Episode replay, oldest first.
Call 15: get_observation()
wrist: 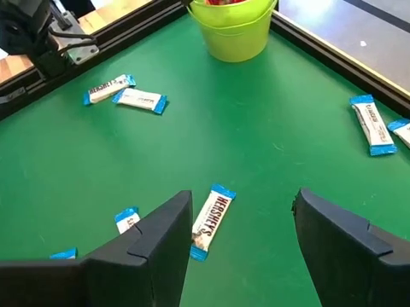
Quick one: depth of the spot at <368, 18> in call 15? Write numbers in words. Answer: Sixty-seven inches.
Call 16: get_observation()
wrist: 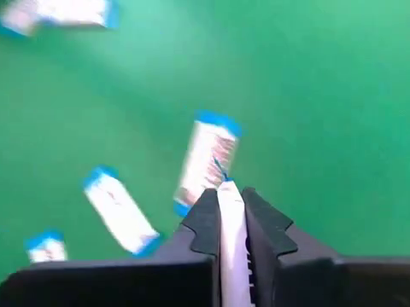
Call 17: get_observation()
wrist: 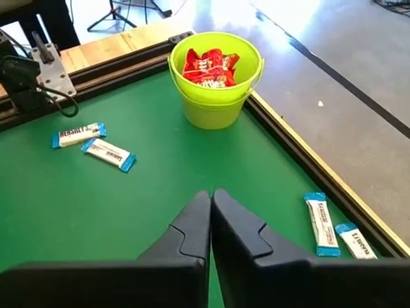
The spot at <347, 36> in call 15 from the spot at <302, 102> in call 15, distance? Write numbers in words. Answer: Sixty-two inches.
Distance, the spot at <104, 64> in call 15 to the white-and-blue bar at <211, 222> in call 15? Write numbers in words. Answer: Fifteen inches.
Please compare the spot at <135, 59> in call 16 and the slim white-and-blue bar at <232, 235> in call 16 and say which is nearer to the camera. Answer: The slim white-and-blue bar at <232, 235> in call 16.
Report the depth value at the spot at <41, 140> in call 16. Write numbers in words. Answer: Twelve inches.
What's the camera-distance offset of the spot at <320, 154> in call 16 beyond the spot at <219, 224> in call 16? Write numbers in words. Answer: Six inches.
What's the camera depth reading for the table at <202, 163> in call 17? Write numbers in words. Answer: Nineteen inches.
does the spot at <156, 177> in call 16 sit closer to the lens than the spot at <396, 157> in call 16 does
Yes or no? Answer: No.
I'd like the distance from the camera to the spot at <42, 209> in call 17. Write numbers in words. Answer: Sixteen inches.
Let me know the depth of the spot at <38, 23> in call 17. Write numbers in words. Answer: Twenty-seven inches.
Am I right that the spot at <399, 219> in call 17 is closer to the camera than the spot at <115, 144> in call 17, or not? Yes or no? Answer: No.
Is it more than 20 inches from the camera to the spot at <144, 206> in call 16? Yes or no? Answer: No.
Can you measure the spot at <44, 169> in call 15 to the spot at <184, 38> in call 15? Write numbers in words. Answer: Thirteen inches.
